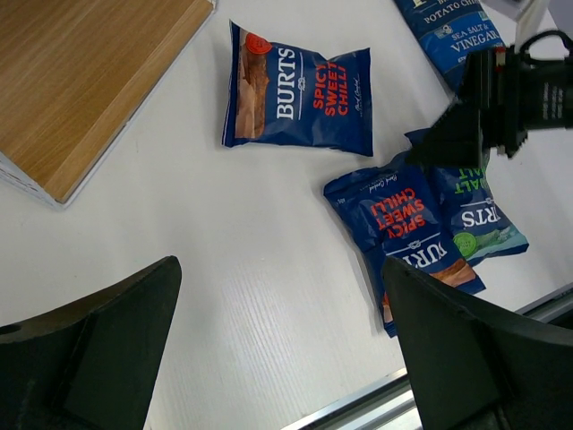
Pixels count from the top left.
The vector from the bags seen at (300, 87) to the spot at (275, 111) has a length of 1.6 in.
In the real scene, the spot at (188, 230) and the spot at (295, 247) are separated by 4.6 in, point to point.
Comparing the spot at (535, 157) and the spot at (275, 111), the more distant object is the spot at (535, 157).
